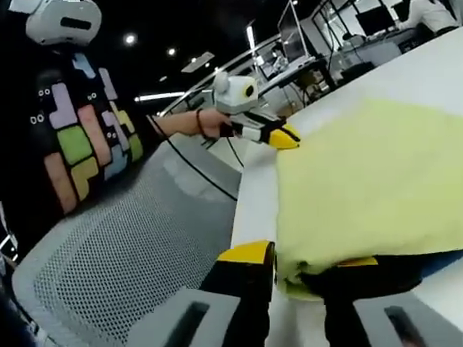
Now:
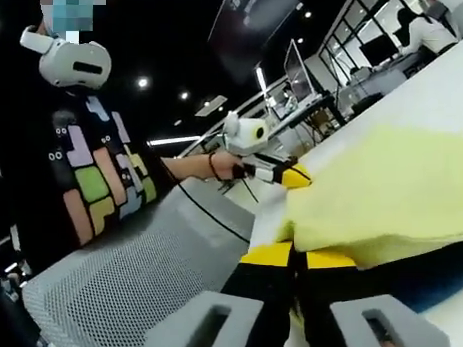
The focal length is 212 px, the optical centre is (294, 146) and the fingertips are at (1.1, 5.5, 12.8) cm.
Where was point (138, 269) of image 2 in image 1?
[126, 232]
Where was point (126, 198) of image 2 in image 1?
[111, 158]
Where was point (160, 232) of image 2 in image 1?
[147, 191]
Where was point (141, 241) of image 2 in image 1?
[127, 202]
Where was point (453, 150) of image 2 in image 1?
[452, 132]
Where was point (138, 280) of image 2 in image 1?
[127, 244]
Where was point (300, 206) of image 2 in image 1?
[289, 169]
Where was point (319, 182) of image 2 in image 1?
[308, 145]
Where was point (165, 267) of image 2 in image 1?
[153, 227]
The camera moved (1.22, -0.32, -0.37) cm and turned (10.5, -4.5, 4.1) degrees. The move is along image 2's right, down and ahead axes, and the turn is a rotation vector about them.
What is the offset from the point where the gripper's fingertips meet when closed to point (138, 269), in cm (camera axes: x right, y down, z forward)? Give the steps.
In image 1: (126, 232)
Lens distortion: too large to triangulate
Estimated depth ~ 16.1 cm
Right of the camera ~ -17.8 cm
Down from the camera ~ 14.0 cm
From the fingertips = (right, down, depth) - fingertips = (-17.8, 14.0, 16.1) - (1.1, 5.5, 12.8) = (-18.9, 8.5, 3.3) cm
Between the fingers? no
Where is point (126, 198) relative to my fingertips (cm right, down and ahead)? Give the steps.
In image 1: (111, 158)
Lens distortion: too large to triangulate
Estimated depth ~ 21.5 cm
Right of the camera ~ -22.9 cm
Down from the camera ~ 7.0 cm
From the fingertips = (right, down, depth) - fingertips = (-22.9, 7.0, 21.5) - (1.1, 5.5, 12.8) = (-24.0, 1.5, 8.7) cm
Between the fingers? no
